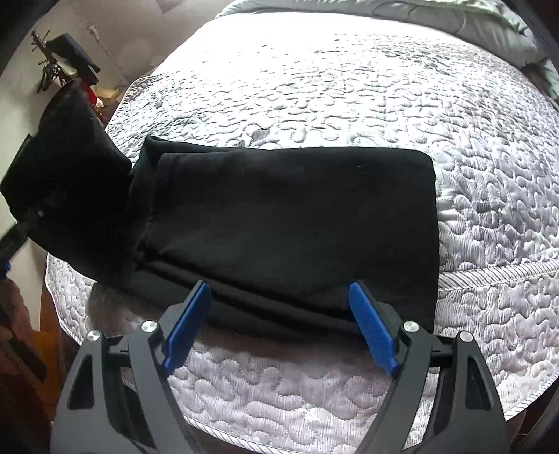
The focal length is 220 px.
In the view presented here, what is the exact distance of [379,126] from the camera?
8.16 inches

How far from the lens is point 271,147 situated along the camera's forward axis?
23.3cm

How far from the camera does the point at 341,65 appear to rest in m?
0.28

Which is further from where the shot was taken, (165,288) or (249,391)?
(165,288)

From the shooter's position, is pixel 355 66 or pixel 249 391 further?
pixel 355 66

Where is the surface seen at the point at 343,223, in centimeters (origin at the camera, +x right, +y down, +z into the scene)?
(4.6, -0.6, 15.4)

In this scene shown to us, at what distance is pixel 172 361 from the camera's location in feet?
0.20

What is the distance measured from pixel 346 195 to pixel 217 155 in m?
0.12

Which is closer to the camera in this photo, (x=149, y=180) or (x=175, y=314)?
(x=175, y=314)

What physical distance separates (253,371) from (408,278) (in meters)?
0.14

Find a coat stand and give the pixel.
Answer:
[52, 66]

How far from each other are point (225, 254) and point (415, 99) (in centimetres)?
30.5

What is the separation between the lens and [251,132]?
25.4cm

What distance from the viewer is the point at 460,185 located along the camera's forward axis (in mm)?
158

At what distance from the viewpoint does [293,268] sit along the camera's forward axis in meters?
0.16

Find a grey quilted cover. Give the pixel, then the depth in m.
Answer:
(349, 87), 0.249 m

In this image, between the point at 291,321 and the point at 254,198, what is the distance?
10.3 centimetres

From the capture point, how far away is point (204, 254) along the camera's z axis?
177 millimetres

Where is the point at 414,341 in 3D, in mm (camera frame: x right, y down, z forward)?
(50, 42, 62)
